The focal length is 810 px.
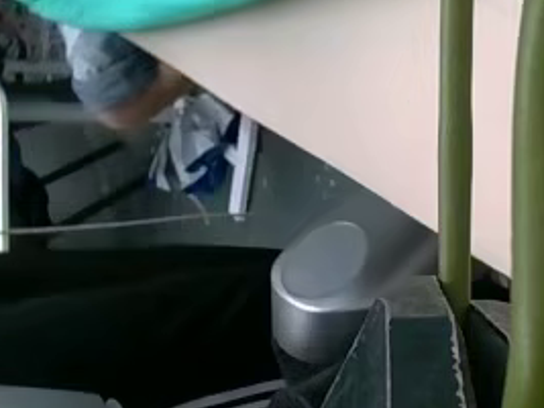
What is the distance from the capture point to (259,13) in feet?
0.854

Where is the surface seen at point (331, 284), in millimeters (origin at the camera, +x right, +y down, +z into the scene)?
(34, 46, 459)

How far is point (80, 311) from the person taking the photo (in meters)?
0.822

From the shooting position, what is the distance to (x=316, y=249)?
0.477 meters

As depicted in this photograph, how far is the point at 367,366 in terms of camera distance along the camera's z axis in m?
0.071

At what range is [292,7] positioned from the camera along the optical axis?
0.802 ft

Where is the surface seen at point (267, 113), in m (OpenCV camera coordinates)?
(-0.001, -0.028, 0.257)

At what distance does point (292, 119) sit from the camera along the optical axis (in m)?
0.244

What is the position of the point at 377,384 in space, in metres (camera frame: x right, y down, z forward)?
(0.009, 0.015, 0.067)

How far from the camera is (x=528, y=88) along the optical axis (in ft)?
0.188

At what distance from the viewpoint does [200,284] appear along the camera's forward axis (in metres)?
0.836

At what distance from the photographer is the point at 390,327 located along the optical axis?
0.074 m
